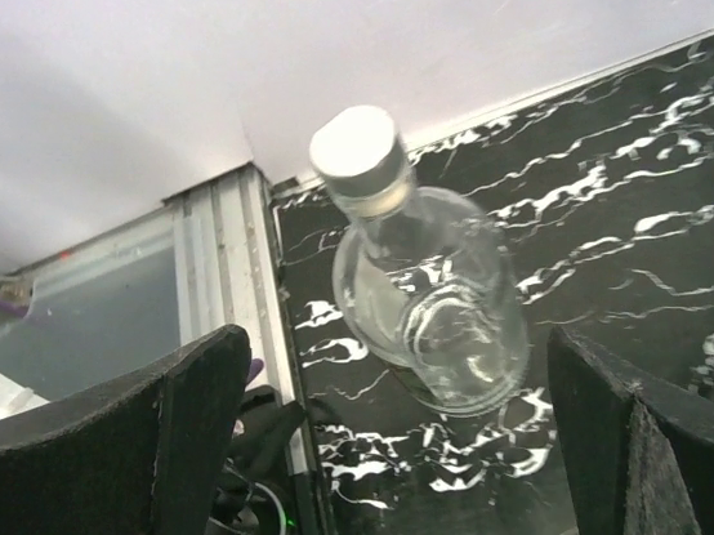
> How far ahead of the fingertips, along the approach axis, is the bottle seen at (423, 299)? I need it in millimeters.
Roughly 76 millimeters ahead of the tips.
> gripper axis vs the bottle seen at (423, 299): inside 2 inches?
Nope.
